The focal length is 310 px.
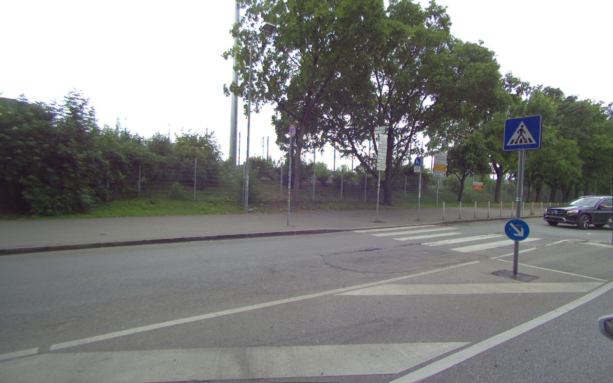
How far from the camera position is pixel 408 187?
101 feet

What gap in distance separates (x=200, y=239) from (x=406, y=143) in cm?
1793

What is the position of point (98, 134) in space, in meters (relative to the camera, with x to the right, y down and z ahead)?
(-9.28, -2.50, 13.85)

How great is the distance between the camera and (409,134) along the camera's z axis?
22845 millimetres

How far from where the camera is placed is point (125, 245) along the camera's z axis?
7790 mm

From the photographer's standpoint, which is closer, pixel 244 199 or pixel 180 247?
pixel 180 247

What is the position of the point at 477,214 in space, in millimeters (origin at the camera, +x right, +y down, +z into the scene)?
(10244, 1178, 19088)

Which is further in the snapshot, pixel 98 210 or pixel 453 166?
pixel 453 166

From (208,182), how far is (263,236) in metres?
9.85

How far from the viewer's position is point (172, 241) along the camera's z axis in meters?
8.53

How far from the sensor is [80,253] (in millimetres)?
6839

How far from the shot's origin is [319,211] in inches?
653

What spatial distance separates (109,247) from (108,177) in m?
7.52

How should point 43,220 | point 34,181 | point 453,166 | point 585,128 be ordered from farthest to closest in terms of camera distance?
point 585,128 → point 453,166 → point 34,181 → point 43,220

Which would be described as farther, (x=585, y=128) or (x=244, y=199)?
(x=585, y=128)

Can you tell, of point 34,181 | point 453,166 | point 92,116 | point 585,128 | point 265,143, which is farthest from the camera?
point 585,128

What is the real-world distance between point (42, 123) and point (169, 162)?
265 inches

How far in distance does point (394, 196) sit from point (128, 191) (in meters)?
19.9

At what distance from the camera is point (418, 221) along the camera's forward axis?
14936mm

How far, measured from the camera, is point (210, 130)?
19844 mm

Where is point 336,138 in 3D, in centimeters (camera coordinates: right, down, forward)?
(193, -375, 2207)

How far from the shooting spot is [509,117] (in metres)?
6.13

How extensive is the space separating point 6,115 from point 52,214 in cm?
402
